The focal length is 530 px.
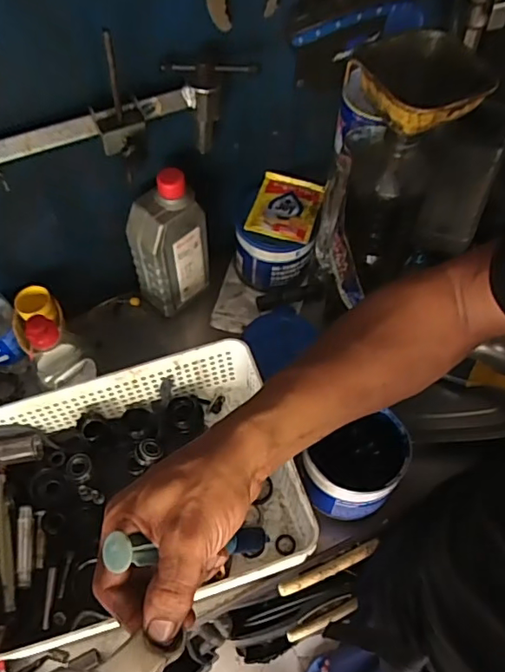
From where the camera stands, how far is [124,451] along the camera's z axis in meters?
0.593

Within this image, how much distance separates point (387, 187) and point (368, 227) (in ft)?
0.134

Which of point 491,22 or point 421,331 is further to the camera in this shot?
point 491,22

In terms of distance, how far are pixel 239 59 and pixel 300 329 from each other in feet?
0.959

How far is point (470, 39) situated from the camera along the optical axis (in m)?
0.649

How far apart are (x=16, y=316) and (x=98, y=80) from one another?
25.7 cm

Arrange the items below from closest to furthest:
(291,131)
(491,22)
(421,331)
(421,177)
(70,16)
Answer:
(421,331) < (70,16) < (421,177) < (491,22) < (291,131)

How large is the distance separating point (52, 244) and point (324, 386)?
0.403 metres

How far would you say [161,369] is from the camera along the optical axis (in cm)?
58.1

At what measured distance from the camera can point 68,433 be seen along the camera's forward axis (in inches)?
23.48

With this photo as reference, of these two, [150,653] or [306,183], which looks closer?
[150,653]

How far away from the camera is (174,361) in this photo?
57.8 cm

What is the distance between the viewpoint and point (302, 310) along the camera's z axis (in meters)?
0.736

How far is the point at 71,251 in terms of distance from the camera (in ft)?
2.110

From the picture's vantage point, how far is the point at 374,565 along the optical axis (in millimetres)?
585

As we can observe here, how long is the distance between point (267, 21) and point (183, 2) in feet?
0.297

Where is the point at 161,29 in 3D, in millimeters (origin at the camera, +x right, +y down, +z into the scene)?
(-84, -270, 522)

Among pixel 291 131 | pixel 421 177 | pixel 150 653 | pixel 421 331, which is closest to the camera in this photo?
pixel 150 653

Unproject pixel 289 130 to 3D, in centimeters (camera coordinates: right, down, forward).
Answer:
(4.1, -23.7, 68.0)

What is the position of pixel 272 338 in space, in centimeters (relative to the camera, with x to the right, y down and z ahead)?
(2.2, 0.9, 65.4)

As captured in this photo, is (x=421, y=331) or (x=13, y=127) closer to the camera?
(x=421, y=331)

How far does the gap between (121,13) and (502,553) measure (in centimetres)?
51.5

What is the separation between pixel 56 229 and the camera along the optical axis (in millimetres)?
606
